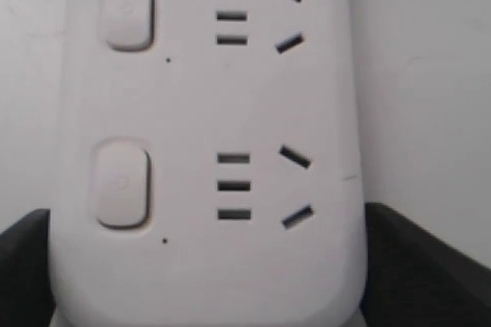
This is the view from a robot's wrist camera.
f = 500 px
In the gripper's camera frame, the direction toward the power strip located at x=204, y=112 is up.
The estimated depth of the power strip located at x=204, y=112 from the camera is 10.7 centimetres.
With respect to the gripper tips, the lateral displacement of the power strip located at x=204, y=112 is 0.1 centimetres left.
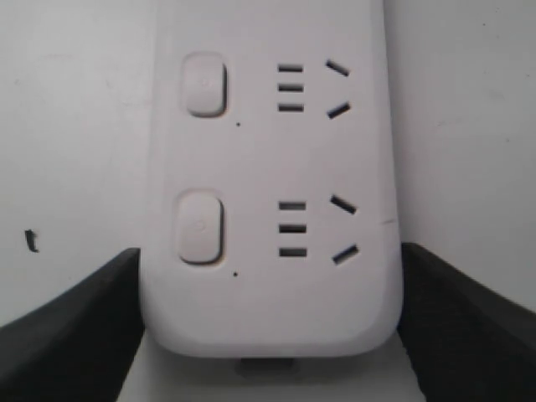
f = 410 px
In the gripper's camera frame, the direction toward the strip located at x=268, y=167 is up.
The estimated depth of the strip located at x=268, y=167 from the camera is 10.7 centimetres.
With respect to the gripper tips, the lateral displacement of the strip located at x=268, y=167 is 0.1 centimetres left.
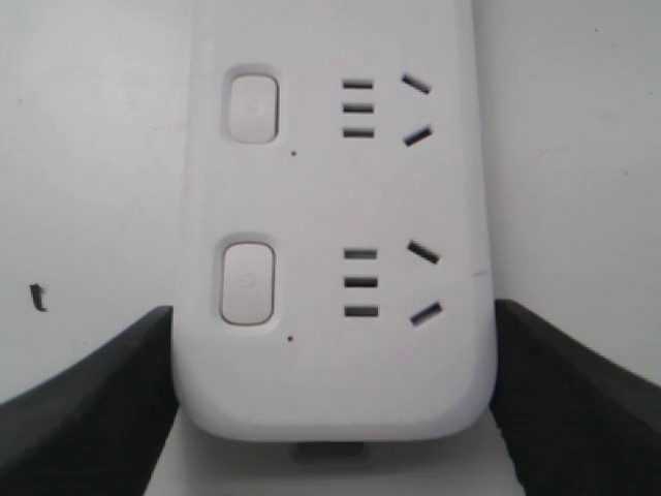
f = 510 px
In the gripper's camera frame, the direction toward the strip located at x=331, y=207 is up.
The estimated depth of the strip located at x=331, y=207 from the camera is 11.0 centimetres.
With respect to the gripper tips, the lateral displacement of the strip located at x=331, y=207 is 0.1 centimetres left.
